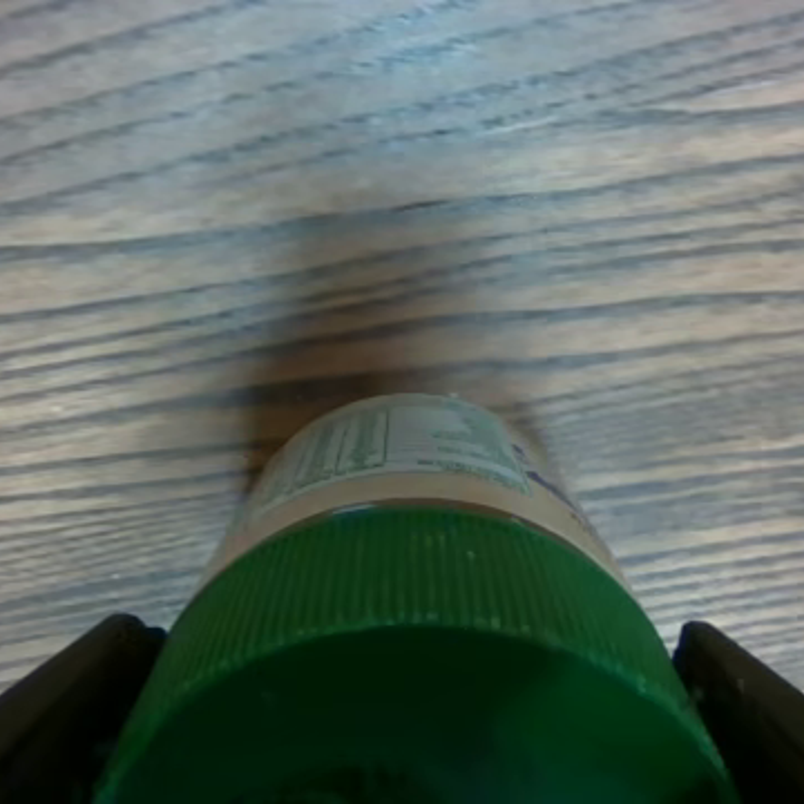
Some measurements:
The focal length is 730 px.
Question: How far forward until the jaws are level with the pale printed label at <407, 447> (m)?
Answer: 0.018 m

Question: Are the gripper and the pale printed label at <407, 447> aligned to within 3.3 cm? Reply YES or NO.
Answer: YES

